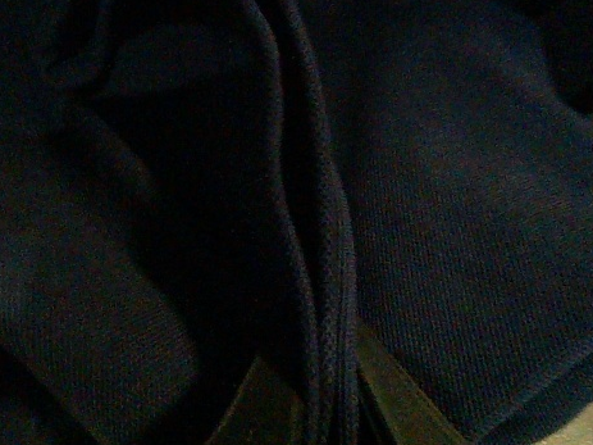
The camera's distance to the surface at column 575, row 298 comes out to 9.5 cm.
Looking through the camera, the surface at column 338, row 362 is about 7.4 cm away.
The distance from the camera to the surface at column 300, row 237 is 8.0 cm.
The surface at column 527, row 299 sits 9.6 cm from the camera.
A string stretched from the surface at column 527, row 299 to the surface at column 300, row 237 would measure 4.6 cm.
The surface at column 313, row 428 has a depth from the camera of 6.6 cm.
